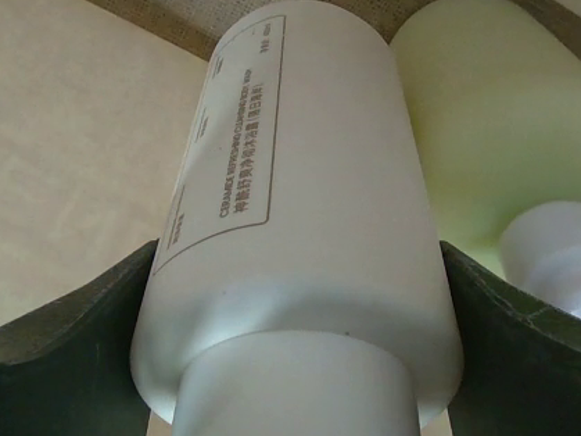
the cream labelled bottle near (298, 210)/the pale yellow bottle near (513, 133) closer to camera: The cream labelled bottle
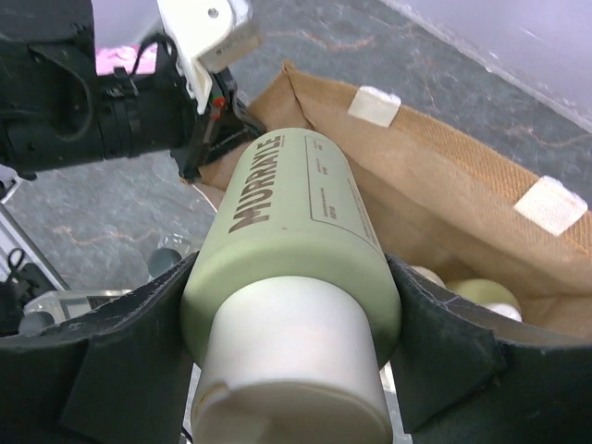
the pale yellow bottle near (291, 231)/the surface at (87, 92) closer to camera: The pale yellow bottle near (291, 231)
